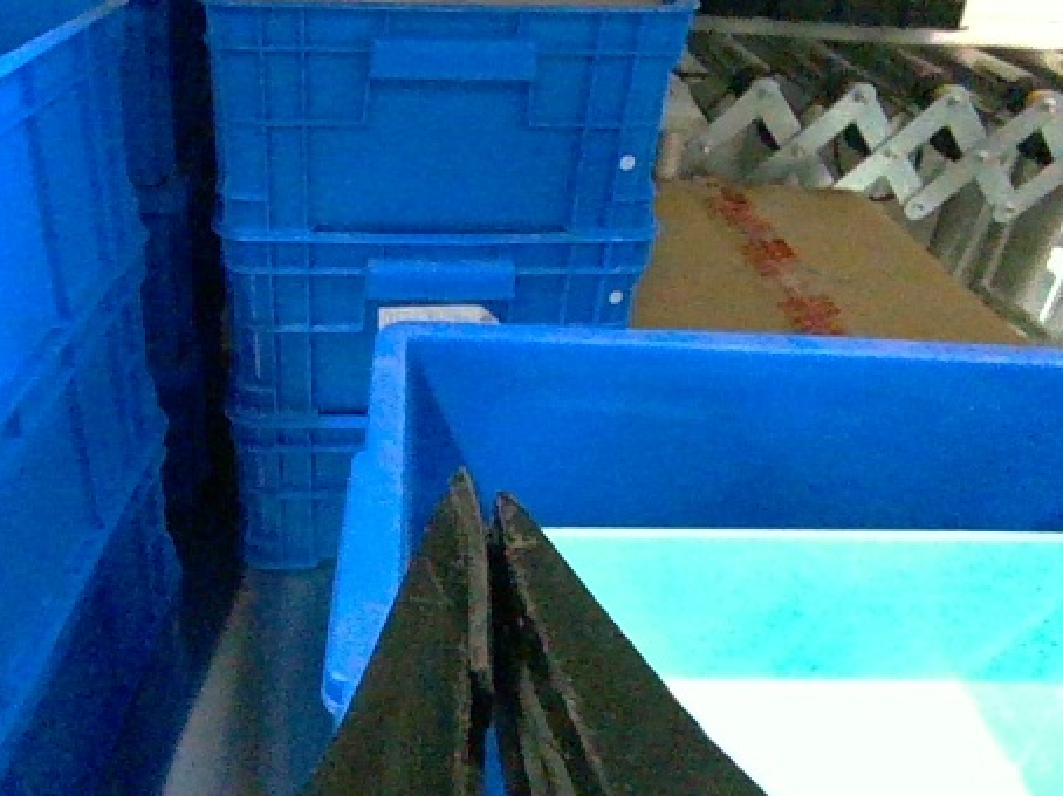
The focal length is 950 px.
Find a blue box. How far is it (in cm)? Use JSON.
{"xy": [366, 115], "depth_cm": 61.0}
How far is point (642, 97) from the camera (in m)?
0.62
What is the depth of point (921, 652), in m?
0.49
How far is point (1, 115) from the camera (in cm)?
42.7
